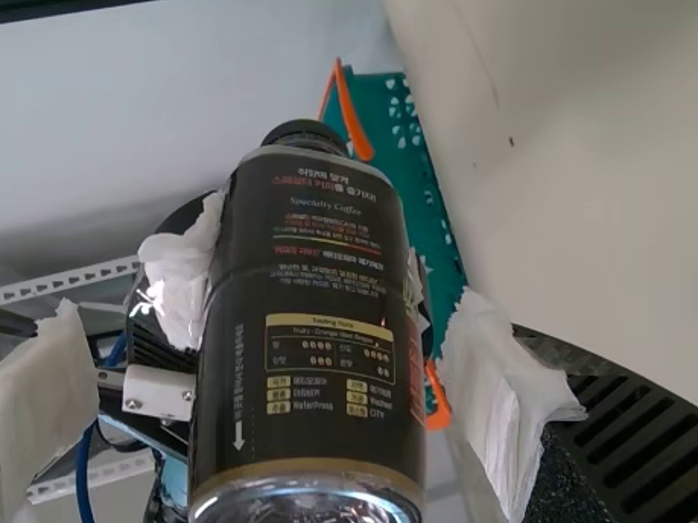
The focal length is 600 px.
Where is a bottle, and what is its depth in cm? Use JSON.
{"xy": [309, 358], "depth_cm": 15.0}
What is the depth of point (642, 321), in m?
0.346
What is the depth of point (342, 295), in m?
0.162
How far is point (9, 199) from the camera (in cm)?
99.4
